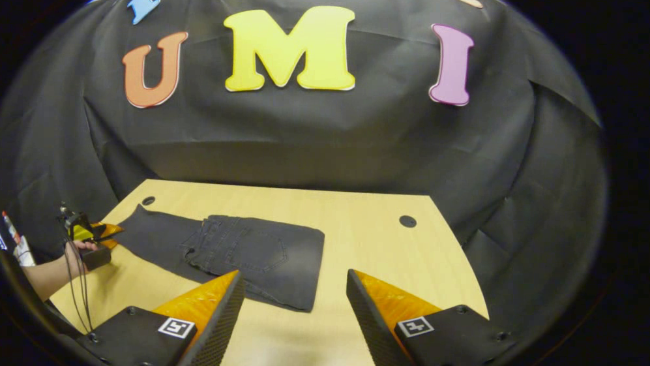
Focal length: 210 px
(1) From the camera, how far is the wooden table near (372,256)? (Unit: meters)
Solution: Approximately 0.46 m
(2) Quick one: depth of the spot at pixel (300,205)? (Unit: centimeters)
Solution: Approximately 62 cm
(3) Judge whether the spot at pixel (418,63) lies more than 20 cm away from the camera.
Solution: Yes
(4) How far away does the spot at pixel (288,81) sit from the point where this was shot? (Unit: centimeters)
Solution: Approximately 49 cm
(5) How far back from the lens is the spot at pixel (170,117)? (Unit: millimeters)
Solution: Approximately 512 mm
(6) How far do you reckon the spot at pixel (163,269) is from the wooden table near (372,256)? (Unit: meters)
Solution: Approximately 0.49 m
